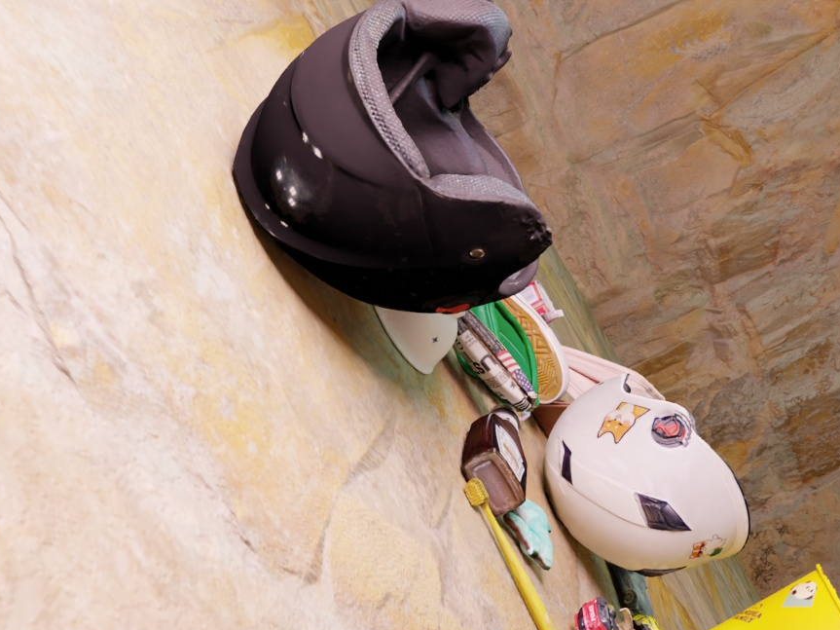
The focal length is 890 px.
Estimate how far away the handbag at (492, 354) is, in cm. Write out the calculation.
Opposite edges: (457, 330), (539, 401)
Real size ≈ 13.4 cm
Size in the image = √((539 − 457)² + (401 − 330)²) = 108 px
Distance from the camera = focal length × real size / size in the image = 890 × 13.4 / 108 = 110.4 cm
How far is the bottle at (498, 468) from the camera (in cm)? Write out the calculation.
Opposite edges: (482, 415), (501, 517)
Real size ≈ 10.9 cm
Size in the image = √((501 − 482)² + (517 − 415)²) = 104 px
Distance from the camera = focal length × real size / size in the image = 890 × 10.9 / 104 = 93.3 cm
